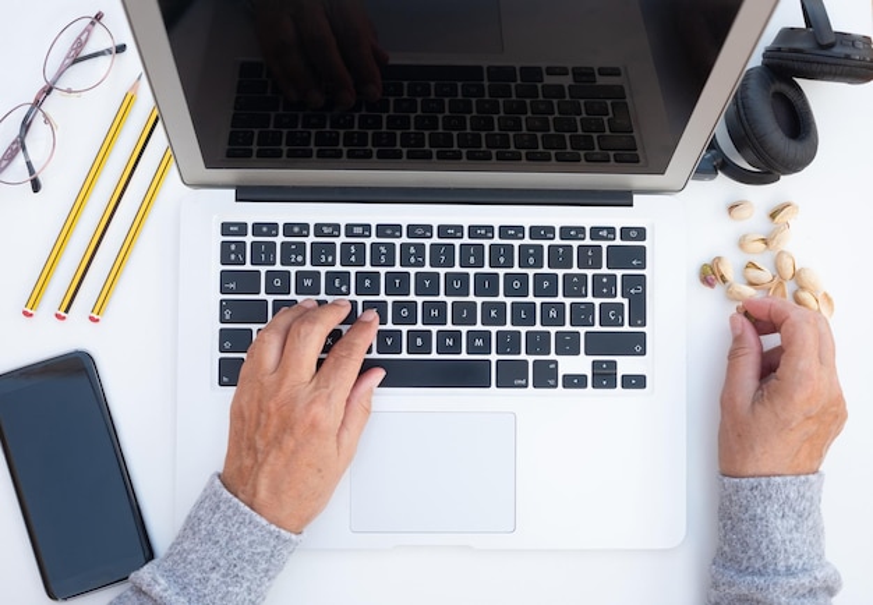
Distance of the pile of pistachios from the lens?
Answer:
around 0.807 m
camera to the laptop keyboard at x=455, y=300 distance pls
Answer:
around 0.782 m
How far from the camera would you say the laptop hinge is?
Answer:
around 0.791 m
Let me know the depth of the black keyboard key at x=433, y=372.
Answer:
around 0.781 m
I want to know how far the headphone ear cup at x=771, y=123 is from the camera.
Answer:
around 0.784 m
